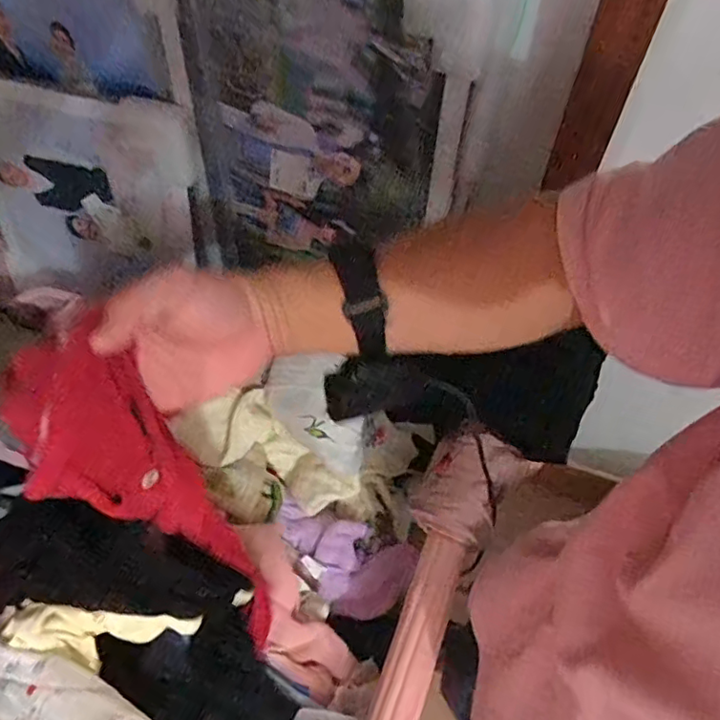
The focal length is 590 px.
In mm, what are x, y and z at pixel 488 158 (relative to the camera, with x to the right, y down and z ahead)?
(149, -232, 703)

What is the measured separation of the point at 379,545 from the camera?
0.765 metres

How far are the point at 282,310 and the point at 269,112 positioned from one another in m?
0.478

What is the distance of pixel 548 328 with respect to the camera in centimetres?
39.2

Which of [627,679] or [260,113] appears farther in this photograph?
[260,113]

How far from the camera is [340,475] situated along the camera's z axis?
76.9 centimetres

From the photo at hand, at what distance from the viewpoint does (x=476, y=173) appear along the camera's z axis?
2.365 ft

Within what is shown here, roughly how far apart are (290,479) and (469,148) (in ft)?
1.550

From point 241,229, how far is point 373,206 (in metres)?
0.228

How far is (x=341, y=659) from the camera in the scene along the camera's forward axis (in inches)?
24.02

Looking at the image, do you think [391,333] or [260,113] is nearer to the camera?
[391,333]

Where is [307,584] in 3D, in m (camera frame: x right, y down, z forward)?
(-0.061, 0.259, 0.672)

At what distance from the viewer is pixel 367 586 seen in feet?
2.311

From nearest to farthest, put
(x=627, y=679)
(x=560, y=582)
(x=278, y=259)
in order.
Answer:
(x=627, y=679)
(x=560, y=582)
(x=278, y=259)

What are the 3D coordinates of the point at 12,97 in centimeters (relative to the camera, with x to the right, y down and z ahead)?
(-49.7, -37.4, 85.6)

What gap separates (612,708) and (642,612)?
59 mm

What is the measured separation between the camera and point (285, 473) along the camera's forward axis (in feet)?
2.691

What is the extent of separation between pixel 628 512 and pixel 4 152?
990 mm

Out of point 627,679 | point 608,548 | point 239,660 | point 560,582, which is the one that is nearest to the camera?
point 627,679

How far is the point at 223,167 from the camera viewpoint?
844 millimetres

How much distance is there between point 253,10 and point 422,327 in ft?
1.631

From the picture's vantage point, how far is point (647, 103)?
39.1 centimetres

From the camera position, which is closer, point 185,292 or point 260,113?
point 185,292
